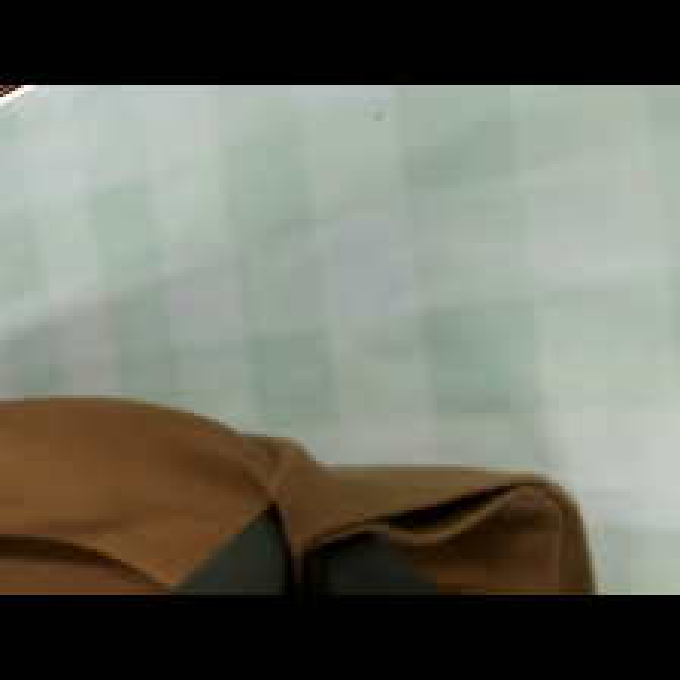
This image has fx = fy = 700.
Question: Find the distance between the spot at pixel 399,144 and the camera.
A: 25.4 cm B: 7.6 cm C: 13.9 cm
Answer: A

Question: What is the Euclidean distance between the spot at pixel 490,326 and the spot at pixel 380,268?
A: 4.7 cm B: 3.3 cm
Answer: A

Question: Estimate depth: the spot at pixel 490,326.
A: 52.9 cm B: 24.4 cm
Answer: B

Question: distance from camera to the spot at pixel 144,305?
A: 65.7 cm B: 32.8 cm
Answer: B

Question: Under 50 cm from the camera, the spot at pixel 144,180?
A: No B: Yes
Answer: B

